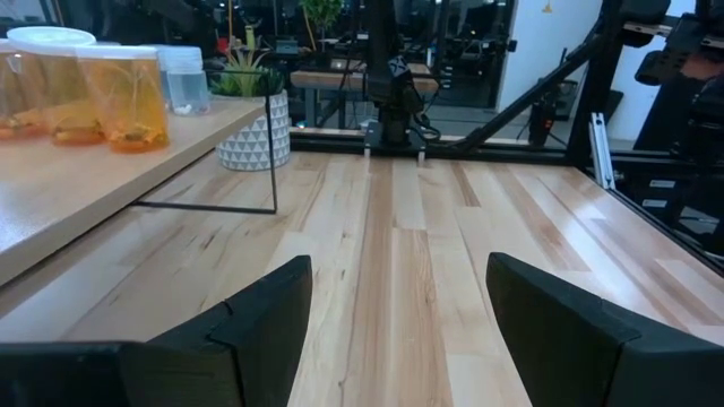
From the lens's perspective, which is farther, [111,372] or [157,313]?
[157,313]

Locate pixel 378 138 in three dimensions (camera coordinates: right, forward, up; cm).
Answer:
(2.6, 74.1, 14.0)

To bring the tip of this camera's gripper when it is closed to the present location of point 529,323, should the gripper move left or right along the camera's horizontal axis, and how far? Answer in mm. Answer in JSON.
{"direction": "right", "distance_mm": 28}

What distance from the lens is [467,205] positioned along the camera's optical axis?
54.1 centimetres

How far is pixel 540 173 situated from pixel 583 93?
0.169 metres

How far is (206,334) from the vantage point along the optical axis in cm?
6.1

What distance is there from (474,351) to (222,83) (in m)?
0.543

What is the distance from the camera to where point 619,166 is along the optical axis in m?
0.700

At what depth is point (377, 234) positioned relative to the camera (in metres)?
0.456

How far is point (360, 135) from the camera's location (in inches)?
30.84

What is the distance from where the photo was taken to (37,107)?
0.820 feet

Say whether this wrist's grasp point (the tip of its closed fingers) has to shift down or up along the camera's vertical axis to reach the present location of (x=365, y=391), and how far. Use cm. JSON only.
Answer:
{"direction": "down", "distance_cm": 11.1}

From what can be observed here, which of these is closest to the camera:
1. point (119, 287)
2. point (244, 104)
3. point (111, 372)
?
point (111, 372)

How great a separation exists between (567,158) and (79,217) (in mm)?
774

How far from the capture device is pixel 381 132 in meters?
0.735

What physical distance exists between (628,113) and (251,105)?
3999mm

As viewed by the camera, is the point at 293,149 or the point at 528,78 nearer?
the point at 293,149

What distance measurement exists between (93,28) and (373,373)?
444mm

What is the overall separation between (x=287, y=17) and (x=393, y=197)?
3.126 m

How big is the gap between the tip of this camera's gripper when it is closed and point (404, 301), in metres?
0.247

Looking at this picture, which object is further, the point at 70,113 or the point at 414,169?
the point at 414,169

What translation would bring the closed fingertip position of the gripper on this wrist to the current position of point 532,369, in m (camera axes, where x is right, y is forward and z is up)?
(0.028, -0.026, -0.018)

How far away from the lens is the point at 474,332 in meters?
0.312

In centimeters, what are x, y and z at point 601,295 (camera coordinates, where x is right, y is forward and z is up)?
(23.6, 36.3, -8.8)

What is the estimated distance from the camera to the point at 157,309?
323 millimetres

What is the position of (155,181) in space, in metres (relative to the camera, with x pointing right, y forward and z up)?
(-0.134, 0.233, 0.017)

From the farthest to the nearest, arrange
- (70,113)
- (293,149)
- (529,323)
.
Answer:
(293,149) → (70,113) → (529,323)
